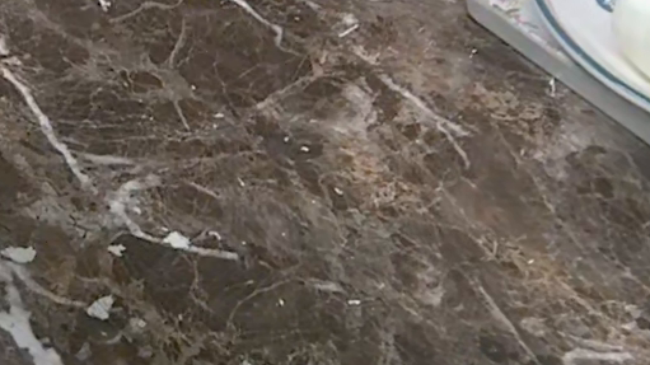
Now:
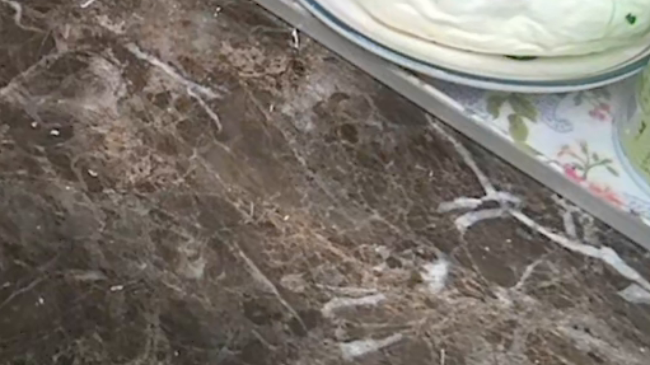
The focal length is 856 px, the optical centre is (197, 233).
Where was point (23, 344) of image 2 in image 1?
[261, 338]
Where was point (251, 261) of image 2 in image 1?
[490, 298]
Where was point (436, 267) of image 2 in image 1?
out of view
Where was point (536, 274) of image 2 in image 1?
out of view
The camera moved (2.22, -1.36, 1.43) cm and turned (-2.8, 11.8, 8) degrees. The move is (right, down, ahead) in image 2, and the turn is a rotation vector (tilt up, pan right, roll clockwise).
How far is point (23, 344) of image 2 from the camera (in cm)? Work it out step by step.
In image 1: (261, 338)
Lens distortion: small, but non-square pixels can throw off triangulation
Estimated depth ≈ 28.1 cm
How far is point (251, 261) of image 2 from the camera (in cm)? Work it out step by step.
In image 1: (490, 298)
Lens distortion: small
Without the rotation = (490, 298) rotated by (2.8, -11.8, -8) degrees = (307, 227)
Parallax in x = 307 - 251 = 56 px
Pixels from centre = 307 - 197 = 110 px
Depth = (focal length · move right - pixels from centre · move ahead) / parallax = (856 · 2.22 - 110 · 1.43) / 56 = (1900.32 - 157.3) / 56 = 1743.02 / 56 = 31.1 cm
